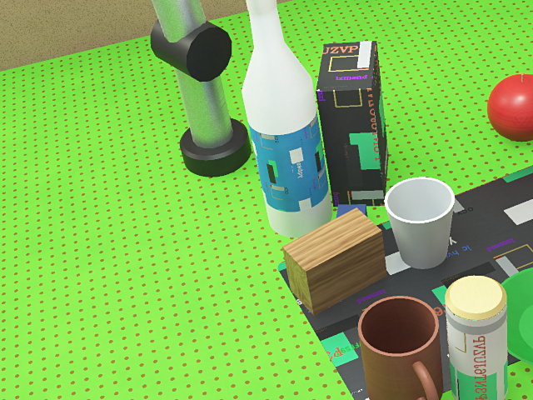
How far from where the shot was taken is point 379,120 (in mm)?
1172

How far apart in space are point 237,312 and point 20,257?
298 millimetres

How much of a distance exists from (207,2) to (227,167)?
39.0 centimetres

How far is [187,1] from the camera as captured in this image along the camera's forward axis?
1.156 meters

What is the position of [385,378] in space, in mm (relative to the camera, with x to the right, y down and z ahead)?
(108, 163, 942)

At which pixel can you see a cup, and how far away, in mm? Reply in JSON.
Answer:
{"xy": [420, 205], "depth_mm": 1131}

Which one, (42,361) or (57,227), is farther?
(57,227)

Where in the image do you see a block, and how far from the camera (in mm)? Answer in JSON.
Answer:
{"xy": [335, 261], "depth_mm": 1064}

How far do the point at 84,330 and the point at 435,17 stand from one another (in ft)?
2.316

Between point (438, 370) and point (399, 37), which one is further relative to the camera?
point (399, 37)

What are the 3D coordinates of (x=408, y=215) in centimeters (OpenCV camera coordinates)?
(15.6, 1.7, 113.5)

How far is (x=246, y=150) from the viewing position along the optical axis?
51.23 inches

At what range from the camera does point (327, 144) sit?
1.158 m

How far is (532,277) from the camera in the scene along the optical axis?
106.1 centimetres

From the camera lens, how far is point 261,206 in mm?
1243

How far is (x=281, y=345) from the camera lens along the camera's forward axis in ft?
3.511

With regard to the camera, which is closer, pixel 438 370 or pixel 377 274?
pixel 438 370

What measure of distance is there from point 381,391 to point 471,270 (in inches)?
8.34

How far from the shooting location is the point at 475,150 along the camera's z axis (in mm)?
1258
